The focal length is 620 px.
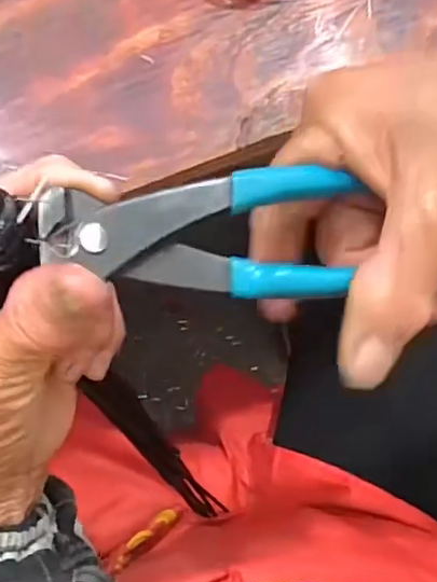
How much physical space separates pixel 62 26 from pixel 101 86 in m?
0.039

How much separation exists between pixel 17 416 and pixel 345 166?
0.439 ft

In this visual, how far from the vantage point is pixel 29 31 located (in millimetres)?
336

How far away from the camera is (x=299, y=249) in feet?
0.802

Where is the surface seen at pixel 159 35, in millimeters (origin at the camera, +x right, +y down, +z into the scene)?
(-32, -126, 336)

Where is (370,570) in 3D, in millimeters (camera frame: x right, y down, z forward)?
(86, 159, 338)

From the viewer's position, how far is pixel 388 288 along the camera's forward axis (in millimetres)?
200

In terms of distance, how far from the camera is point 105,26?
33.7cm

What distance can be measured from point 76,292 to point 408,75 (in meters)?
0.114

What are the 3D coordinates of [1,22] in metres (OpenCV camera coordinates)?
(-0.114, -0.137, 0.337)

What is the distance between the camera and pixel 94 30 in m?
0.337

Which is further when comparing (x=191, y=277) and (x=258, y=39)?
(x=258, y=39)

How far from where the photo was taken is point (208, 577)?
325 millimetres

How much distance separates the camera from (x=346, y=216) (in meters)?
0.235

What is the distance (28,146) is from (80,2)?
8.1cm

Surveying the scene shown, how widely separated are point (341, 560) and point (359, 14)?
0.289 m

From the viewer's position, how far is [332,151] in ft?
0.692

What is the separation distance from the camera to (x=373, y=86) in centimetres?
20.1
